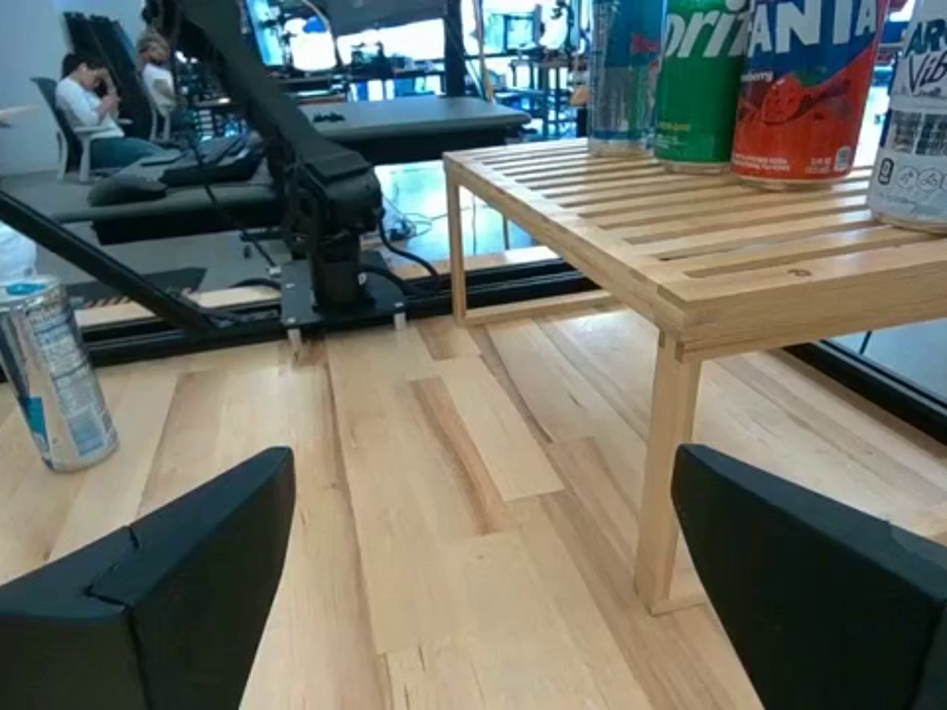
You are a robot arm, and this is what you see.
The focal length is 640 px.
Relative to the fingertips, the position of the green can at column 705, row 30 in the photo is higher.
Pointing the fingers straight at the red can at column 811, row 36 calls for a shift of 18.7 cm to the right and 9.7 cm up.
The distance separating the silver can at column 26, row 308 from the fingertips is 40.5 cm.
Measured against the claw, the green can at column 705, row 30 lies right.
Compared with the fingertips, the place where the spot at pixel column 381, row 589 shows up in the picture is lower.
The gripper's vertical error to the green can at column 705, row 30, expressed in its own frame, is 10.7 cm up.
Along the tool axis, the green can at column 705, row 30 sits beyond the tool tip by 33.7 cm.
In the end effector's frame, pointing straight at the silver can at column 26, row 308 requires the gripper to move down.
